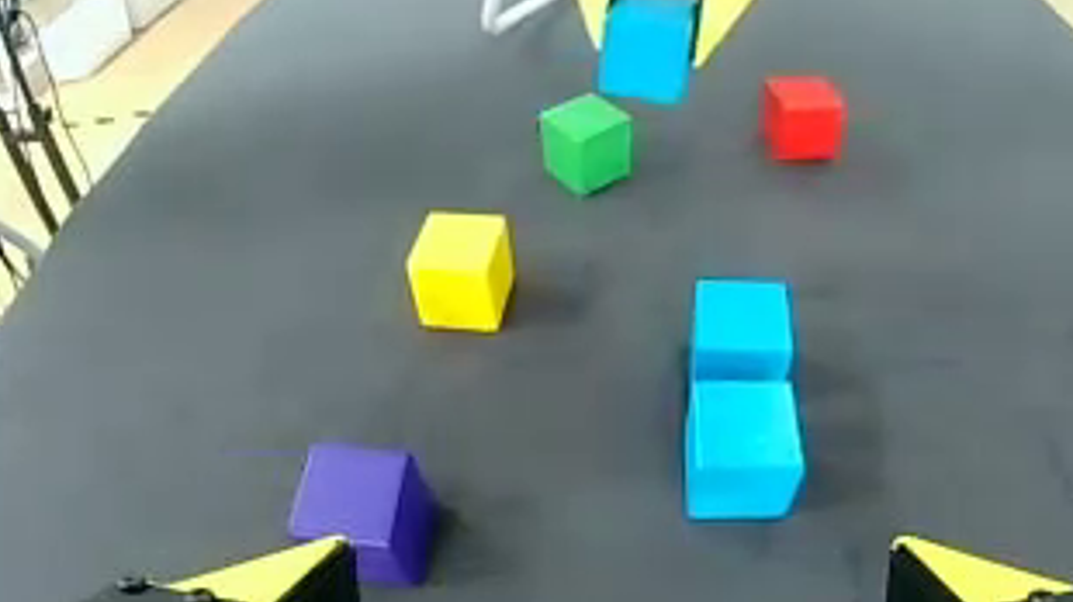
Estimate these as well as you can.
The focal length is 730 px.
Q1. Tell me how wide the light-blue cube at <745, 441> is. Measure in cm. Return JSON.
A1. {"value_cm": 3.2}

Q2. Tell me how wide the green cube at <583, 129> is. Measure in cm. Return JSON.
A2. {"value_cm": 3.8}

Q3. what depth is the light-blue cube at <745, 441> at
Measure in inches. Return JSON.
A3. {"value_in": 7.8}

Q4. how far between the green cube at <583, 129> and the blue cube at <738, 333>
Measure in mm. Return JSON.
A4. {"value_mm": 130}

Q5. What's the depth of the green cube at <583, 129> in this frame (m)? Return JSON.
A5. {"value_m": 0.309}

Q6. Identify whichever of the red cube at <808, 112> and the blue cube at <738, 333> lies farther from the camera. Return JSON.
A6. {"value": "red cube"}

